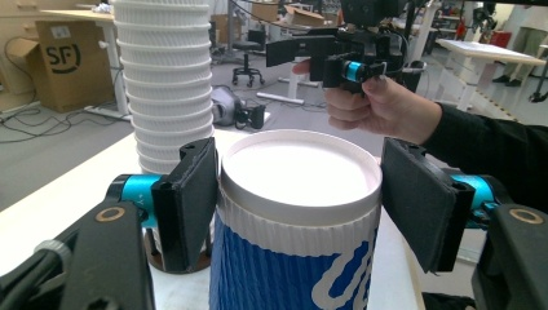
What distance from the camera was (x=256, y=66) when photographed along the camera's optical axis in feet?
12.824

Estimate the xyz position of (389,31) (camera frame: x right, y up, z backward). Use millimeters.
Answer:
(118, 126, -285)

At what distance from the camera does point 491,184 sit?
81 mm

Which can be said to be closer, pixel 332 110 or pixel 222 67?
pixel 332 110

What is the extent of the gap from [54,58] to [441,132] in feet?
8.426

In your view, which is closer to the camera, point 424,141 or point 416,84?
point 424,141

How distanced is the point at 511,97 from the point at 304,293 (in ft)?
13.553

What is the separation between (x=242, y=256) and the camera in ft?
0.291

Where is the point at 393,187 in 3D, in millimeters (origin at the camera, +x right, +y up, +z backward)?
(41, -11, -97)

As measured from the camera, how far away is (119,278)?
0.162 ft

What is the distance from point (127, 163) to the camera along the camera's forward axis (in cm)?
52.3

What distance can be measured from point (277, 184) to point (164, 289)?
0.285m

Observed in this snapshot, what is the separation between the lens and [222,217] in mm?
95

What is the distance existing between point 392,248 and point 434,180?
356 mm

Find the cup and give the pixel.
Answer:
(297, 194)

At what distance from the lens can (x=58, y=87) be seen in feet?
6.954

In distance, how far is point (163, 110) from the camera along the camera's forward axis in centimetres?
24.7

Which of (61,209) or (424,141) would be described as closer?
(424,141)
